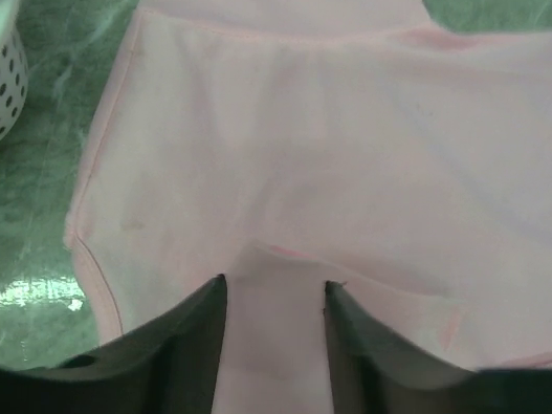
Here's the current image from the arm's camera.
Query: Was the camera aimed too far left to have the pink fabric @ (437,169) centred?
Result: Yes.
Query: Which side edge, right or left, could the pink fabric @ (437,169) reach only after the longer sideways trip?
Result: Left.
